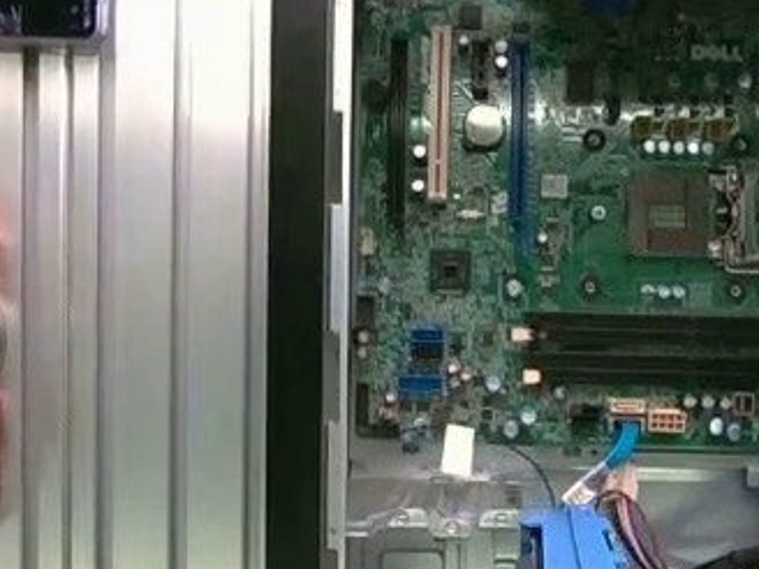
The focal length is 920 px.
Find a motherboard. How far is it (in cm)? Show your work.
Pixel: (607, 213)
Edges: (601, 443), (609, 6)
Size in the image = sqrt((609 - 601)^2 + (443 - 6)^2) = 437 px
Actual size ≈ 22.2 cm
Distance from the camera = focal length * actual size / size in the image = 920 * 22.2 / 437 = 46.7 cm
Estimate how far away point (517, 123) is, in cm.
45.9
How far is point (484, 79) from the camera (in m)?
0.457
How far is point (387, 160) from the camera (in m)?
0.460
